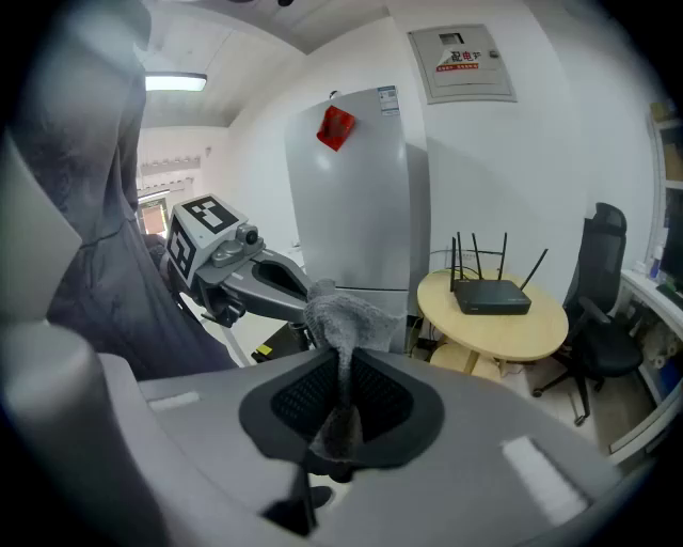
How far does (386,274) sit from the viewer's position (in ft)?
2.25

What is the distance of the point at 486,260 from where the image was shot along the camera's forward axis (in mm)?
691

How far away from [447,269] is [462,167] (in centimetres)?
52.6

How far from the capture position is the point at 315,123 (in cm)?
52.7

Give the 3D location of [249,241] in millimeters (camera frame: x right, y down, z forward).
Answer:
(-116, -34, 180)

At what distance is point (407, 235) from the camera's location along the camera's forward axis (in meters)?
0.60

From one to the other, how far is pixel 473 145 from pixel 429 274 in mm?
684

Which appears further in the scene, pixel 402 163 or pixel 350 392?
pixel 402 163

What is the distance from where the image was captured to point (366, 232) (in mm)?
647

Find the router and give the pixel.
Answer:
(494, 298)

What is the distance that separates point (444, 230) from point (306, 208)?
2.358ft

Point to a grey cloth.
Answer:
(338,318)

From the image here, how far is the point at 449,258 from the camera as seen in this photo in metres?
0.81

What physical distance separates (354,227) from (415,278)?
638mm

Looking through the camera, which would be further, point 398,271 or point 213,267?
point 398,271

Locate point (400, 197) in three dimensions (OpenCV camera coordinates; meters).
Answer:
(0.210, -0.269, 0.546)

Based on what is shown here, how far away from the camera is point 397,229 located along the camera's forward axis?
0.60m

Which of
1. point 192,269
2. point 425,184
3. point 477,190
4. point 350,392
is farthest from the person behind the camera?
point 425,184

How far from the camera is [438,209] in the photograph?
75.6 cm
